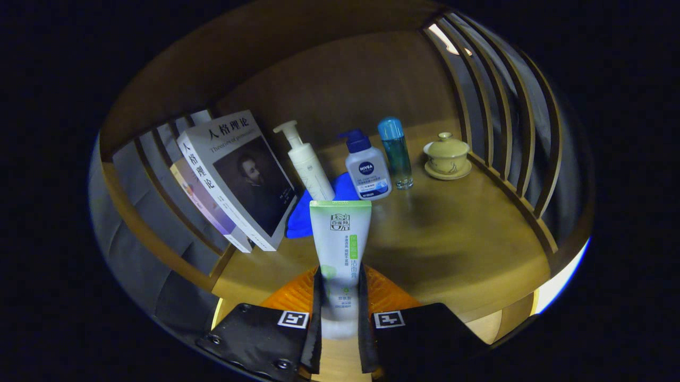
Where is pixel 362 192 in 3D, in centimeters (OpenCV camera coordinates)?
(2.9, -1.1, 27.9)

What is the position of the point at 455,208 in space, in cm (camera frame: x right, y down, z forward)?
(15.8, 1.8, 21.4)

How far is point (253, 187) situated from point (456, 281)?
308 mm

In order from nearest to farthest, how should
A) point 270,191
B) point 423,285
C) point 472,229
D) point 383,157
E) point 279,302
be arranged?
1. point 279,302
2. point 423,285
3. point 472,229
4. point 383,157
5. point 270,191

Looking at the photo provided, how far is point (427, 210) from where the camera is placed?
0.233m

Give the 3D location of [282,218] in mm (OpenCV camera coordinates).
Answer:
(-111, 43, 299)

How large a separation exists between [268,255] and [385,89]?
0.396m

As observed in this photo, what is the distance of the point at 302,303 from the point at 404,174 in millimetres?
252

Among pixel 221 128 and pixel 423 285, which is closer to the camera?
pixel 423 285

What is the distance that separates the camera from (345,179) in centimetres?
34.9

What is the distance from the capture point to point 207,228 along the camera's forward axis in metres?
0.251

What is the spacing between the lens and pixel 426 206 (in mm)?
240

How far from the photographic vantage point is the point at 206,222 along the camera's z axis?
253 mm

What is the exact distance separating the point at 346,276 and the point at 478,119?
32.4 centimetres

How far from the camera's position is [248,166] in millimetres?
246

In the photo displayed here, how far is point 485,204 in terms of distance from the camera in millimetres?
192

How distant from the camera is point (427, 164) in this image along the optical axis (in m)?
0.290

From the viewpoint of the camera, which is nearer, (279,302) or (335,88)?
(279,302)

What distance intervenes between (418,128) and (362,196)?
0.191 m

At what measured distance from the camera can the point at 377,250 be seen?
207 millimetres

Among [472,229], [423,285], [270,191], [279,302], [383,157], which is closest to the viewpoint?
[279,302]

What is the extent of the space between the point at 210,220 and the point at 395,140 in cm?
33.0

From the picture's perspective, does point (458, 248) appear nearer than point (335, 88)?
Yes
